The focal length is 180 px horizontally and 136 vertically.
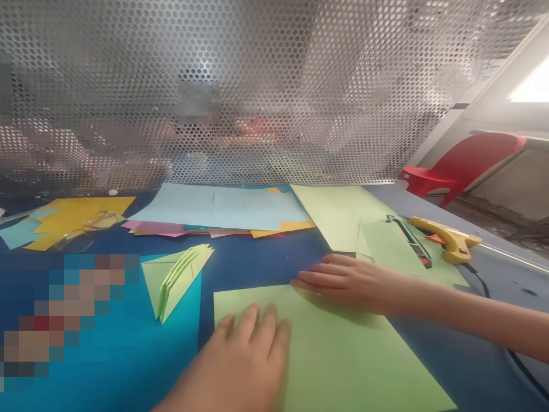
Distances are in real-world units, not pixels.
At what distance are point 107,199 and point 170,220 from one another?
231 mm

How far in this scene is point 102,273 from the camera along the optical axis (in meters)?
0.238

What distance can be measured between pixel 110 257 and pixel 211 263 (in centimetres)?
16.5

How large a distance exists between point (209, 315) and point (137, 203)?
1.236ft

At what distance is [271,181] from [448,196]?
7.118 feet

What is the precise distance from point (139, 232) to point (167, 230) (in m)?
0.056

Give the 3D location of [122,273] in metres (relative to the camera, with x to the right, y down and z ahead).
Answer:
(-0.247, 0.147, 0.249)

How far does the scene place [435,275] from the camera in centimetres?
32.6

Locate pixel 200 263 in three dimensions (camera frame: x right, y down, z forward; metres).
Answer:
(-0.117, 0.119, 0.263)

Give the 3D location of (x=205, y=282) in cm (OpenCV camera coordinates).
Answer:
(-10.4, 15.1, 25.4)

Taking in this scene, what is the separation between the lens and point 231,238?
1.107 feet

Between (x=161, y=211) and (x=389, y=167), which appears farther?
(x=389, y=167)

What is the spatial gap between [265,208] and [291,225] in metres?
0.087

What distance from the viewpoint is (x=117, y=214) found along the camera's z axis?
350 mm

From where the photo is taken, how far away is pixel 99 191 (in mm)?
419

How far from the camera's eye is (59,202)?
1.184 feet

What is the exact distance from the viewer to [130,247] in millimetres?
273

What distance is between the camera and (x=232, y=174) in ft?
1.834

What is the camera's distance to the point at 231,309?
0.748 ft
